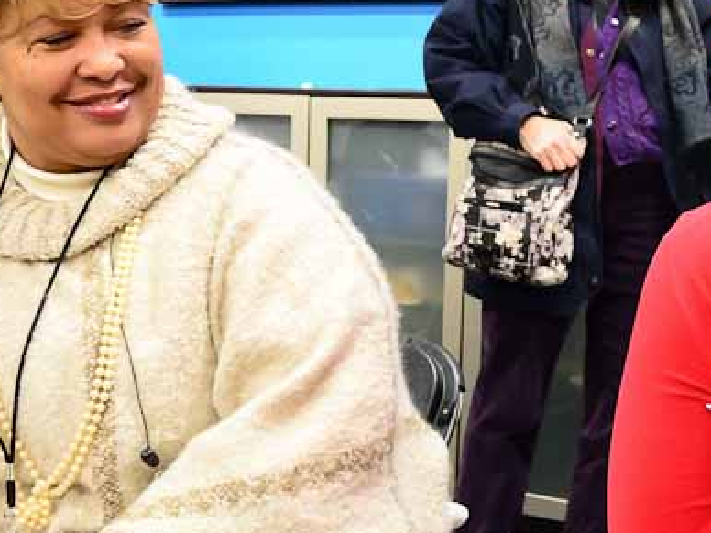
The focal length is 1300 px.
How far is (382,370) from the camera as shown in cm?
126

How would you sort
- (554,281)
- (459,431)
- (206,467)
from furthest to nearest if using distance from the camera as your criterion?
(459,431) → (554,281) → (206,467)

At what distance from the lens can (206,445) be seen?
48.0 inches

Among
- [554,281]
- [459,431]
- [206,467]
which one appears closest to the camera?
[206,467]

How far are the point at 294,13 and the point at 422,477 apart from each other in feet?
9.76

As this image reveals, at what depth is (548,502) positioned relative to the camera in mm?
3328

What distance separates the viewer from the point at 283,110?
348 centimetres

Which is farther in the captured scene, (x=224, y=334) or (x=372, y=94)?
(x=372, y=94)

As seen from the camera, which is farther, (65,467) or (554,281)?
(554,281)

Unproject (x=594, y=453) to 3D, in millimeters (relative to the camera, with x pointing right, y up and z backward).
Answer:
(518, -405, -2787)

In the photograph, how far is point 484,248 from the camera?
8.44 feet

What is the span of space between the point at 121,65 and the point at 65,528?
18.3 inches

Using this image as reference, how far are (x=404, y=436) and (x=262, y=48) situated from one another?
296 centimetres

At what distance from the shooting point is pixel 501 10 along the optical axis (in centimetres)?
265

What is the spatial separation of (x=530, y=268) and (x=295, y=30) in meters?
1.82

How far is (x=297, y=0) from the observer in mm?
4079

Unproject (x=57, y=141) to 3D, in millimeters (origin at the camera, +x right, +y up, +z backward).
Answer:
(-305, 128, -1373)

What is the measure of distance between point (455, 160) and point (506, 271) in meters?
0.70

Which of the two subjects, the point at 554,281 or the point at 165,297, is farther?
the point at 554,281

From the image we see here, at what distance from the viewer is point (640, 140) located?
2565 mm

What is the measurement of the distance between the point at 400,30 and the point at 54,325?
2.73 metres

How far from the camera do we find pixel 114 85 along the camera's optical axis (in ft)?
4.46

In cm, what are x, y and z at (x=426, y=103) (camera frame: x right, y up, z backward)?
(18, 41, -324)
